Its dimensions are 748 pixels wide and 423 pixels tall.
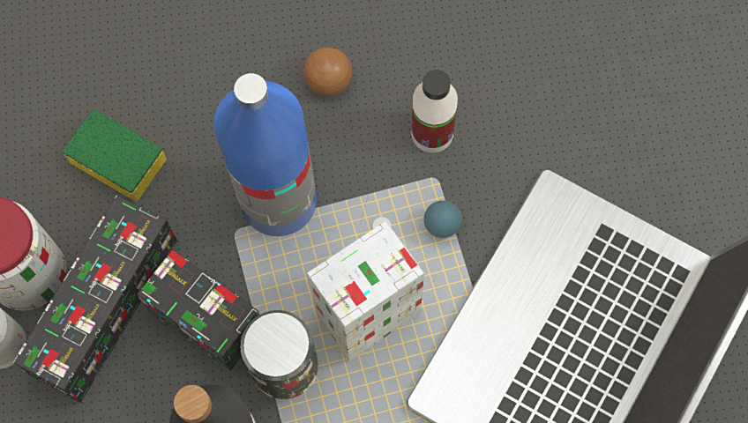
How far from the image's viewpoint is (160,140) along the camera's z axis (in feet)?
4.912

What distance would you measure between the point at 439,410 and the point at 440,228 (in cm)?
20.0

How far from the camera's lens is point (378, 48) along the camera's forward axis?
60.32 inches

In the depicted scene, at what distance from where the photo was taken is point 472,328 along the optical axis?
55.33 inches

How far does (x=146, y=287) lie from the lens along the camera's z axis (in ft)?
4.465

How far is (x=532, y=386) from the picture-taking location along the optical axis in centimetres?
138.3

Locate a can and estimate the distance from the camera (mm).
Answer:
(280, 354), 1299 mm

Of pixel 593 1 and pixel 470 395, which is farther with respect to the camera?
pixel 593 1

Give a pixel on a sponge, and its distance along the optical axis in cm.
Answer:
(115, 154), 145.4 cm

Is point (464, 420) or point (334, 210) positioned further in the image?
point (334, 210)

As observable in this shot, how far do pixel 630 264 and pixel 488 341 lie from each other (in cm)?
18.3

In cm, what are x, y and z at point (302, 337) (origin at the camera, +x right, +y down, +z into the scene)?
(-7.3, 12.8, 130.4)

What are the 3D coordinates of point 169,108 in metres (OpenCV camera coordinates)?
(-0.241, -0.121, 1.510)

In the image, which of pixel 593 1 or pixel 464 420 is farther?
pixel 593 1

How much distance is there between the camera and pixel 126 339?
1.421m

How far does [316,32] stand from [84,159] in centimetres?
31.6

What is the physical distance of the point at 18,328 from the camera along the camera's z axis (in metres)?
1.400

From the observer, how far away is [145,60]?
1531 millimetres

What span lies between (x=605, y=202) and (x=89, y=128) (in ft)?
1.953
